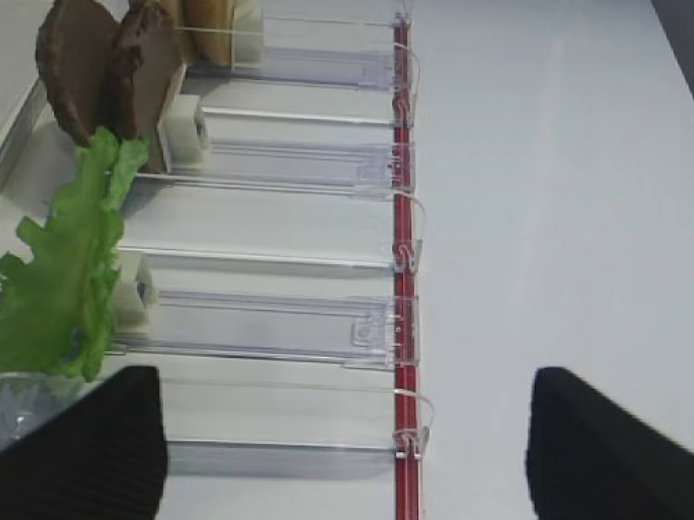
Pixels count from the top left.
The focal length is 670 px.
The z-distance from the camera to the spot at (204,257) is 0.362 m.
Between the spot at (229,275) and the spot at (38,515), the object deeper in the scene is the spot at (229,275).
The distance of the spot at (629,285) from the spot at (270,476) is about 0.214 m.
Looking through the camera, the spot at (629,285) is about 0.365 m away.
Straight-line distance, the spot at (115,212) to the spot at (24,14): 0.329 m.
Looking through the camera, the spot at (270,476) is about 0.290 m away.
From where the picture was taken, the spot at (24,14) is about 0.488 m away.
